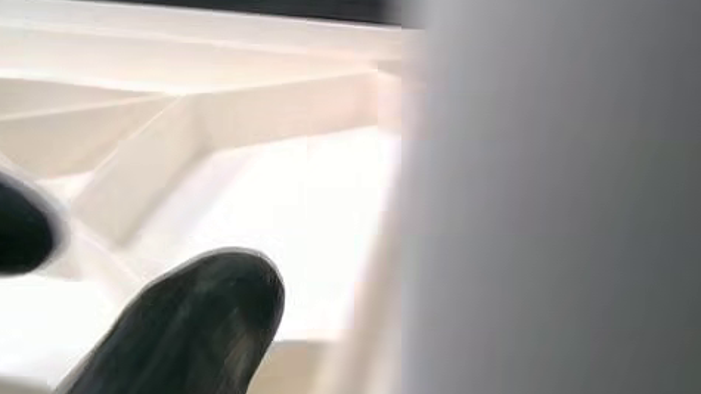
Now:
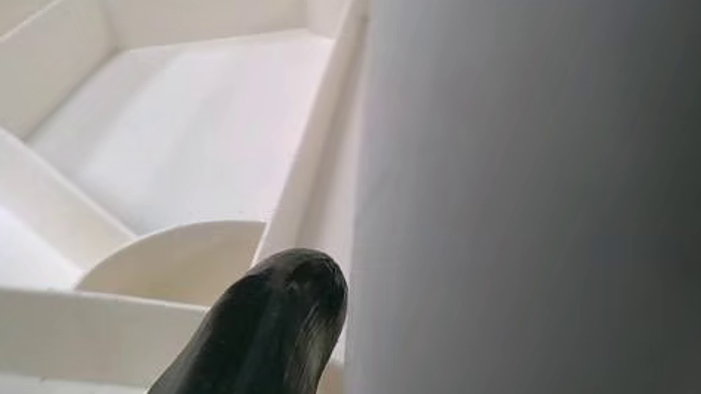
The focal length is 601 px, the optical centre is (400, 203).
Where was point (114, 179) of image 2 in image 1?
hidden
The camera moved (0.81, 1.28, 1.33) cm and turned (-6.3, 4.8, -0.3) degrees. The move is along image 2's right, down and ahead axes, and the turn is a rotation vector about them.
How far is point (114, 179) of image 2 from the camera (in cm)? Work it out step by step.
Match in image 1: hidden, so can't triangulate
Depth by eye: about 23.1 cm
